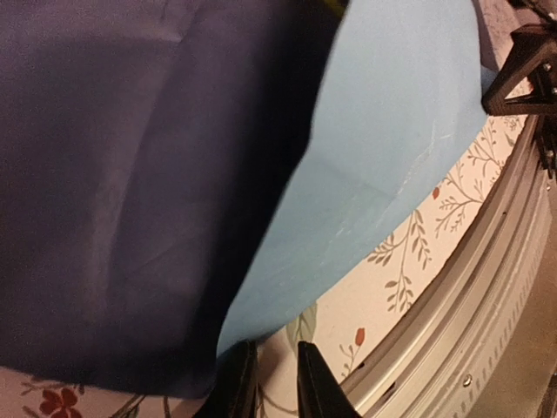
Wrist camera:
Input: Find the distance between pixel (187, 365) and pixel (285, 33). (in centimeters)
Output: About 12.9 centimeters
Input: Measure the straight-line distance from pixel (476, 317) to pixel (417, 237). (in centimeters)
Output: About 9.9 centimeters
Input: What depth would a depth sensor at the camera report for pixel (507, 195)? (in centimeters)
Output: About 20.0 centimeters
